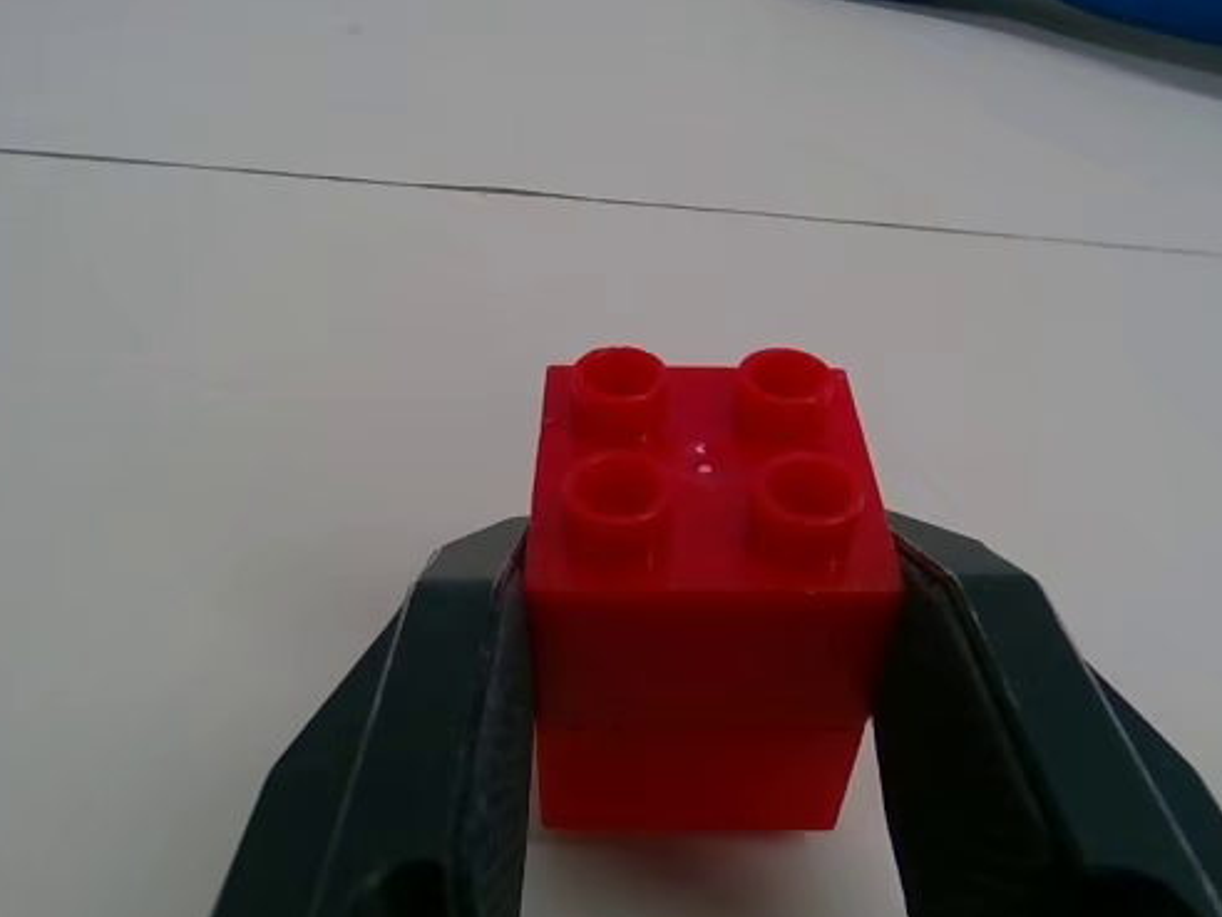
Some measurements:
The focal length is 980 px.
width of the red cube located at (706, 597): 2.9 cm
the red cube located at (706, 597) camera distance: 7.6 cm
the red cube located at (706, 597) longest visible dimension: 4.6 cm
